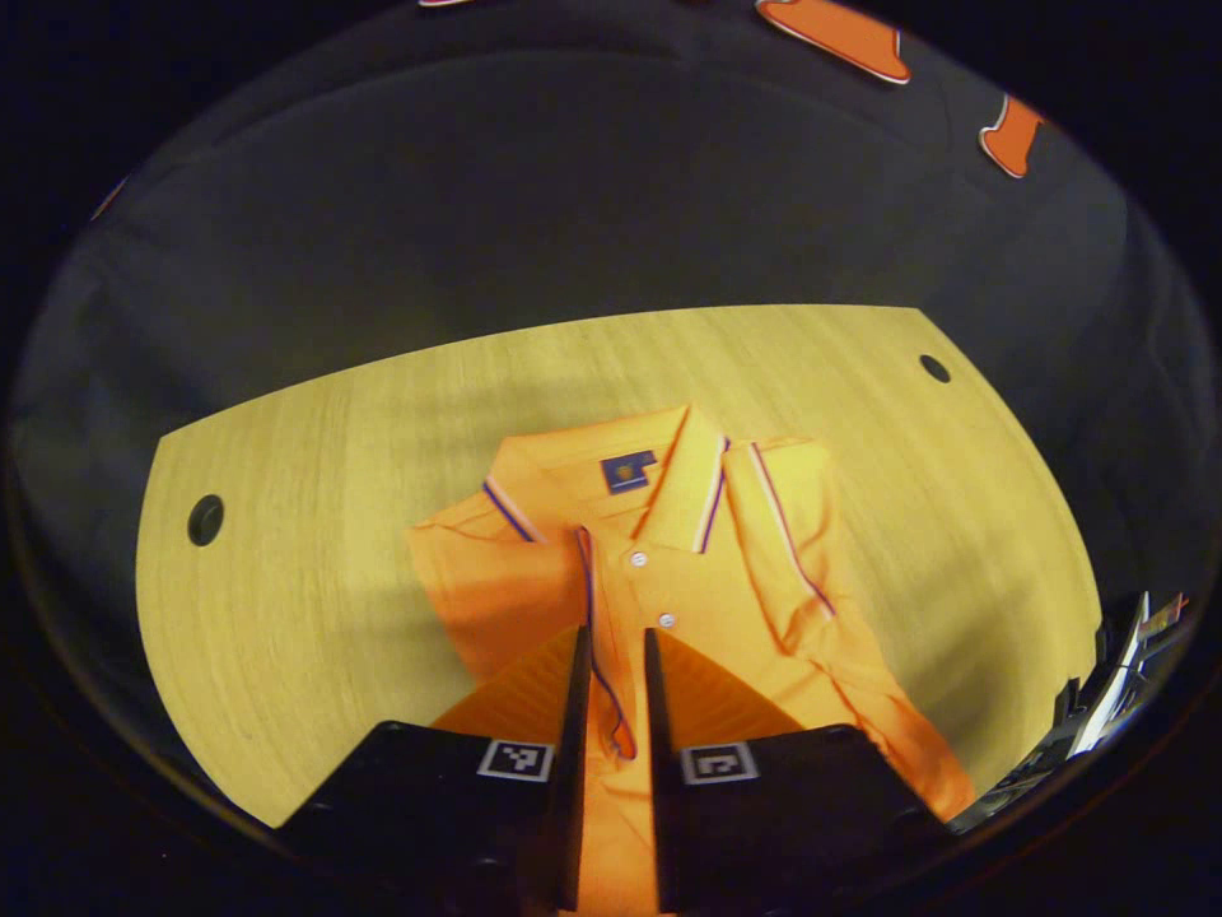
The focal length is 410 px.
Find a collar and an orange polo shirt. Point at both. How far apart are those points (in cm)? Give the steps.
Collar: pixel (531, 494), depth ~ 24.9 cm
Orange polo shirt: pixel (644, 524), depth ~ 24.1 cm
Offset in the image plane ~ 7.3 cm
Depth offset = 24.9 - 24.1 = 0.8 cm
Distance = sqrt(offset in the image plane**2 + depth offset**2) = sqrt(7.3**2 + 0.8**2) = 7.3 cm
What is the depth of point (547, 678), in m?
0.108
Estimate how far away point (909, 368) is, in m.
0.374
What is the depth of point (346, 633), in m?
0.188
